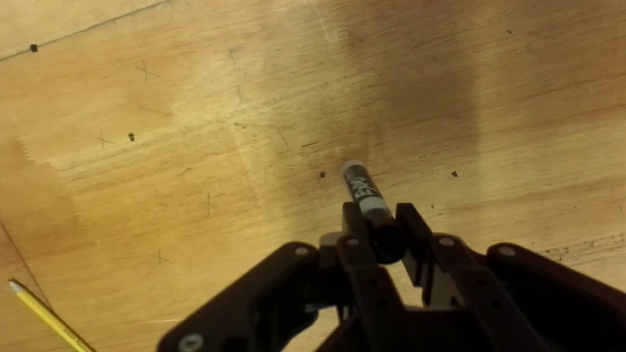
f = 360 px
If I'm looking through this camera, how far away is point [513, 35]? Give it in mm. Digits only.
221
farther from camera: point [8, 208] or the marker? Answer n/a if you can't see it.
point [8, 208]
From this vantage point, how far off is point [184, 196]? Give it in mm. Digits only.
273
